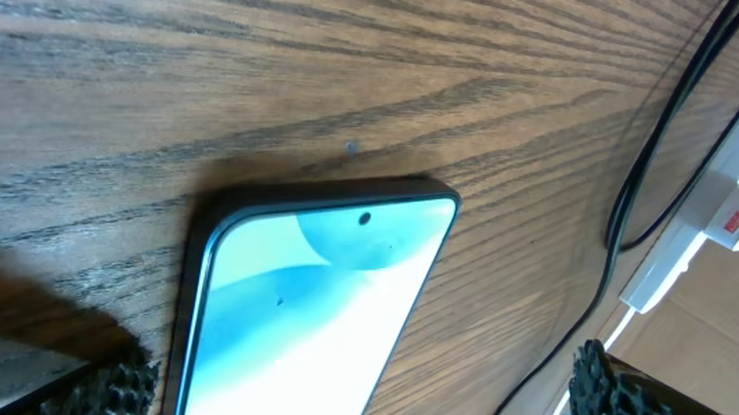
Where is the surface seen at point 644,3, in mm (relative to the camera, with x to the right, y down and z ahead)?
(94, -70, 154)

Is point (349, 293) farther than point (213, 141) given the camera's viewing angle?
Yes

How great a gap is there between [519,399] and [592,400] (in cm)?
34.5

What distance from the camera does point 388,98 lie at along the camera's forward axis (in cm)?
10.2

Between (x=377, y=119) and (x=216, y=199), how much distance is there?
4.0 cm

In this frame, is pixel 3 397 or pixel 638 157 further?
pixel 638 157

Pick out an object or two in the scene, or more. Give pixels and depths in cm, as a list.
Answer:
- phone (309, 323): 11.3 cm

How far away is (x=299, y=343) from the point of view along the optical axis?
116 mm

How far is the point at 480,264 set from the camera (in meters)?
0.185

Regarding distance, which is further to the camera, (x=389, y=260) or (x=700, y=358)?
(x=700, y=358)

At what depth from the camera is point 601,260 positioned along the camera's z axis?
315 millimetres

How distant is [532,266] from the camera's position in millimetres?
228

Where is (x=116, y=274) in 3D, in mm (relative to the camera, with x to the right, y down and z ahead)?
(-46, 12, 82)

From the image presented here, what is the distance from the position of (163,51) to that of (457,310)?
0.161 metres

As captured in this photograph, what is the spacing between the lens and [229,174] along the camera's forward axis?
0.281 feet

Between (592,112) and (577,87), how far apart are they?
2.4cm

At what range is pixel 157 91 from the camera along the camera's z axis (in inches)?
2.73

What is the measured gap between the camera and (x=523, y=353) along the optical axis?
12.52 inches
